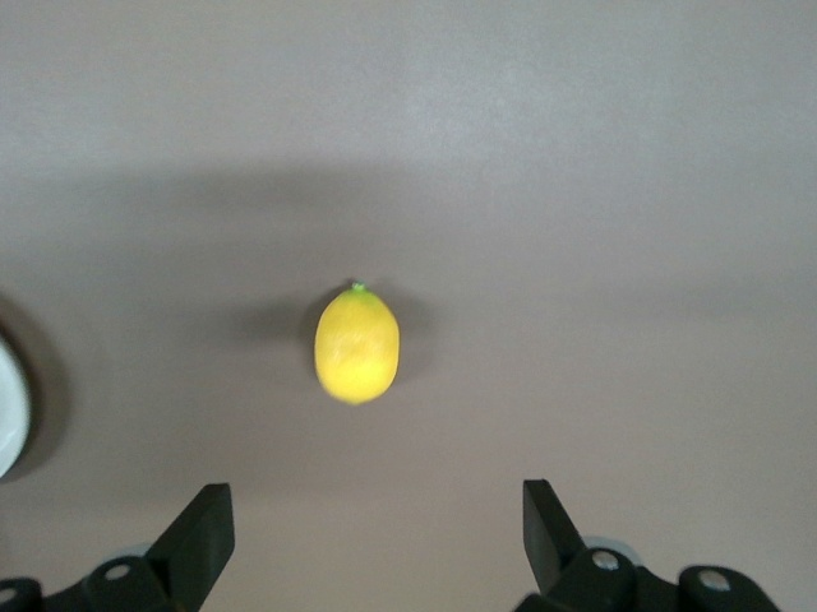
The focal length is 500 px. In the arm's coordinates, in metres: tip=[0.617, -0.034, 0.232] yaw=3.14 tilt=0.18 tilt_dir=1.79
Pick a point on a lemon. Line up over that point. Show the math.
Lemon: pixel (359, 332)
Where the gripper would land: (381, 316)
Offset right in the image ~ -0.015 m
Offset up in the image ~ -0.007 m
Image right, in the arm's axes = (cos(yaw), sin(yaw)) = (cos(3.14), sin(3.14)) = (-1.000, 0.002)
Image up, in the arm's axes = (-sin(yaw), cos(yaw)) = (-0.002, -1.000)
Move = offset right * image right + offset up * image up = -0.015 * (-1.000, 0.002) + (-0.007) * (-0.002, -1.000) = (0.015, 0.007) m
Goal = tip + move = (0.617, -0.034) + (0.015, 0.007) = (0.632, -0.027) m
Length of the move = sqrt(0.015**2 + 0.007**2) = 0.017 m
Already lined up (within 0.02 m)? 0.017 < 0.02, so yes
